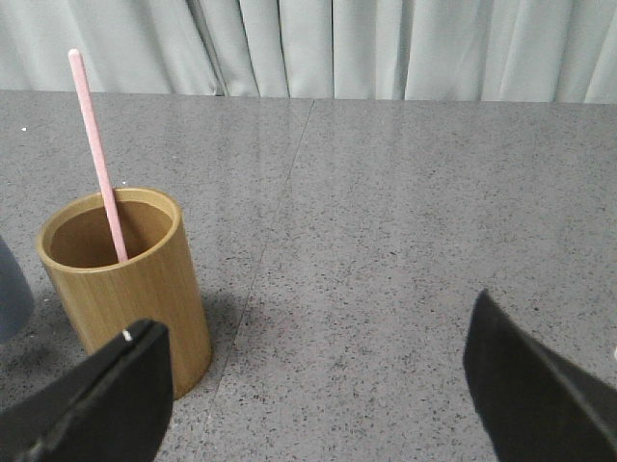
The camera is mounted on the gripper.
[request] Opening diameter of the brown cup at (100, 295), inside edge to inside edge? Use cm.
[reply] 7.7
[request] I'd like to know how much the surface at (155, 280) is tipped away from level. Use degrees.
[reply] 88
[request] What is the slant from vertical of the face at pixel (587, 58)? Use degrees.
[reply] 0
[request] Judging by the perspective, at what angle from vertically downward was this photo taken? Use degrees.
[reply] 52
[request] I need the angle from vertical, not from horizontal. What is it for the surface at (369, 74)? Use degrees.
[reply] 3
